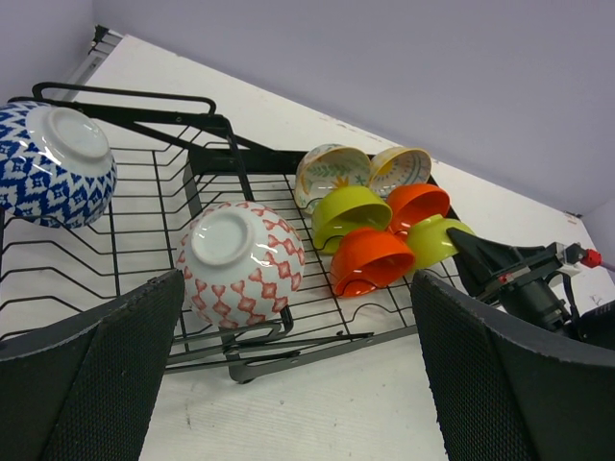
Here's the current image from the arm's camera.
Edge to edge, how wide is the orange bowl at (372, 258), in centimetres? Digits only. 9.4
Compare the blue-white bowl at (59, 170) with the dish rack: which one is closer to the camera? blue-white bowl
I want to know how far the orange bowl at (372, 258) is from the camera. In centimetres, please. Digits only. 42.2
